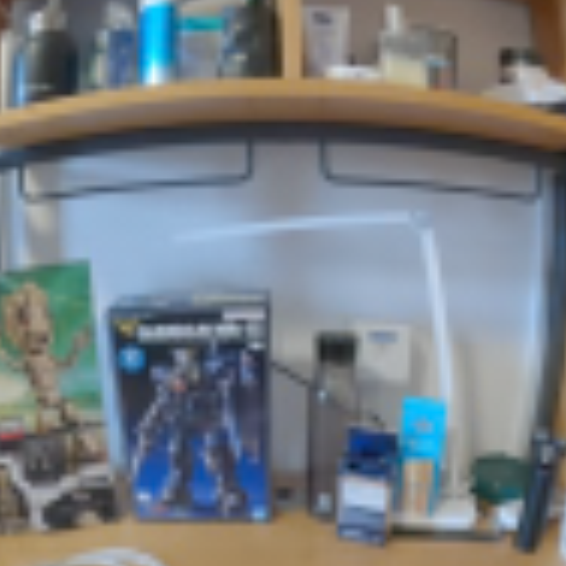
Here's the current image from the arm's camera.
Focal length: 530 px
From where the camera stands, is the point at column 165, row 117 or the point at column 490, row 460 closer?
Closer: the point at column 165, row 117
Depth of the point at column 111, row 135 from the viewer? Roughly is fine.
Its depth is about 622 millimeters.
quick check: the point at column 502, row 279 or the point at column 448, row 502 closer to cam?
The point at column 448, row 502.
Camera distance of the point at column 418, row 15? Roughly is fine.
Roughly 717 millimeters from the viewpoint.
What is the depth value of the point at column 478, row 165? Roughly is fine.
Somewhere near 758 millimeters.
Quick check: how far is the point at column 448, row 502 from the point at column 165, row 117? Roughly is fine.
618 millimeters or so.
